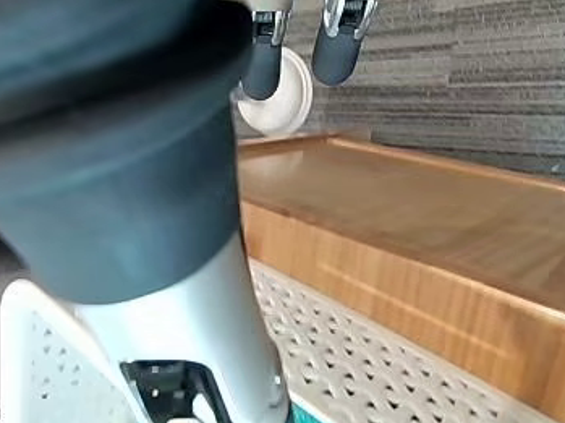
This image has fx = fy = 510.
What distance separates the point at (484, 355) from the camera? (in m) Answer: Approximately 0.239m.
distance from camera to the point at (248, 386)? (in m) Answer: Approximately 0.084m.
Which one is less deep in the scene, the point at (151, 209) or the point at (39, 381)? Answer: The point at (151, 209).
Tell me whether the point at (321, 127) is closer to the camera than the point at (240, 381). Answer: No.
